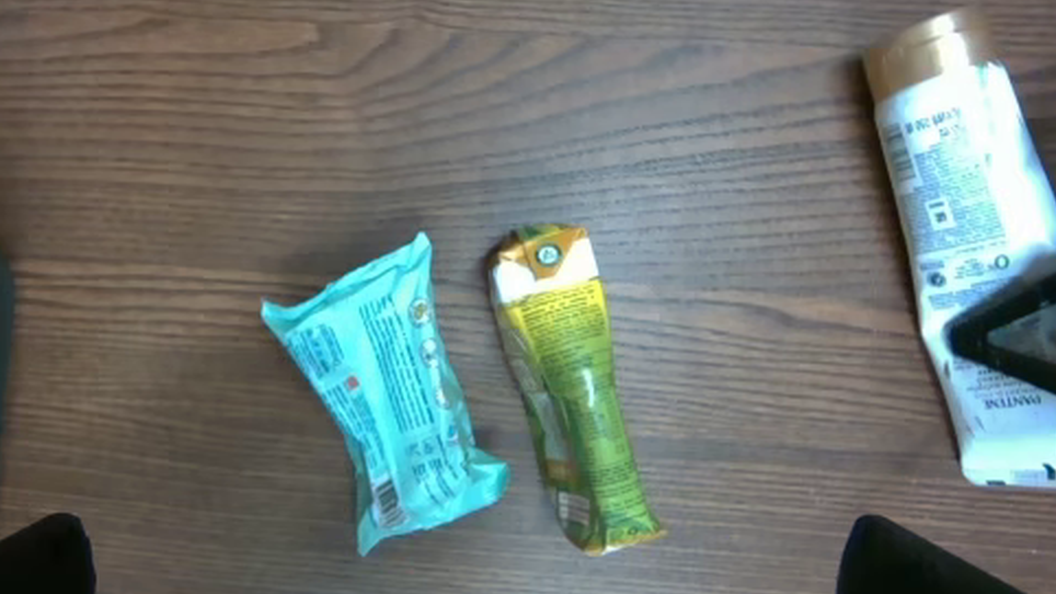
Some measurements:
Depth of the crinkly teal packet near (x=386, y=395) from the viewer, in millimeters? The depth is 315 mm.
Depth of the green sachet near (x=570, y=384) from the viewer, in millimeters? The depth is 285 mm.
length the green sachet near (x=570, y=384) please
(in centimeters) Probably 13.5 cm.
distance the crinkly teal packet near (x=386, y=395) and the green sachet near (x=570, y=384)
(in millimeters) Around 82 mm.
